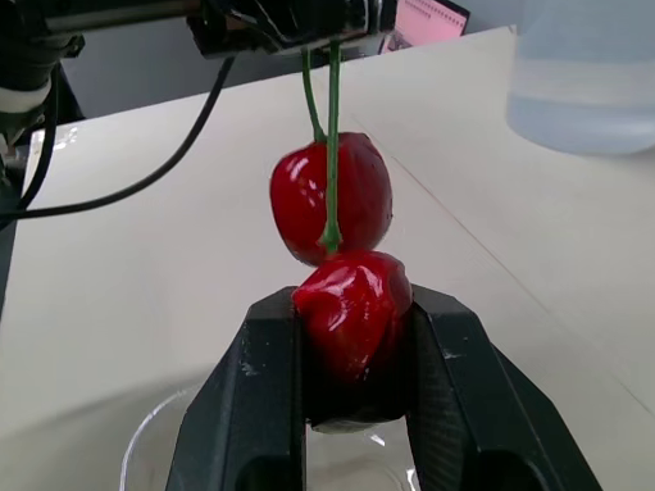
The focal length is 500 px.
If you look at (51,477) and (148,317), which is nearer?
(51,477)

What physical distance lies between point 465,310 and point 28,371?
36.5 centimetres

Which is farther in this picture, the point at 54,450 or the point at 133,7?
the point at 54,450

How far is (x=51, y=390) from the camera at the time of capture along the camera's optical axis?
33.0 cm

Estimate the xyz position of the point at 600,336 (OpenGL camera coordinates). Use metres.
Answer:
(0.177, -0.059, -0.330)

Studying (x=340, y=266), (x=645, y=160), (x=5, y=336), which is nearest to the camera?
(x=340, y=266)

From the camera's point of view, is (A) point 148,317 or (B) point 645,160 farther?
(B) point 645,160

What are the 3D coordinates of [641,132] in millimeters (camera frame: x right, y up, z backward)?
(304, 109, -499)

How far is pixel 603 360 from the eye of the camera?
1.037 feet

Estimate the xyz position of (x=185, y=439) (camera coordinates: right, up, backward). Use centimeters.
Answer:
(-1.8, -2.4, -6.1)

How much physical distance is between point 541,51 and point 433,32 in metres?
0.473

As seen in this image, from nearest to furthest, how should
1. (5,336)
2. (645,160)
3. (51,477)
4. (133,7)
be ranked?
(133,7) < (51,477) < (5,336) < (645,160)

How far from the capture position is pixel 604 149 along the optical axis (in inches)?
19.90

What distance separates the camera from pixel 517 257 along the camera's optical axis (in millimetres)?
395

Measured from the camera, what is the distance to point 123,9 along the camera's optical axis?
0.116 meters

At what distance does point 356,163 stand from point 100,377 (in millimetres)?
305

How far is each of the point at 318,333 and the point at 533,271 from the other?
0.343 m

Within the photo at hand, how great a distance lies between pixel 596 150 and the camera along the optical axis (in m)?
0.507

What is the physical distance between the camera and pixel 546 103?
519 millimetres

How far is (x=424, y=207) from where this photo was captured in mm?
455

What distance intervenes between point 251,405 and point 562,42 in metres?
0.534

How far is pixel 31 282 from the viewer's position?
1.378ft

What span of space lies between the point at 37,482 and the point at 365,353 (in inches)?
11.64
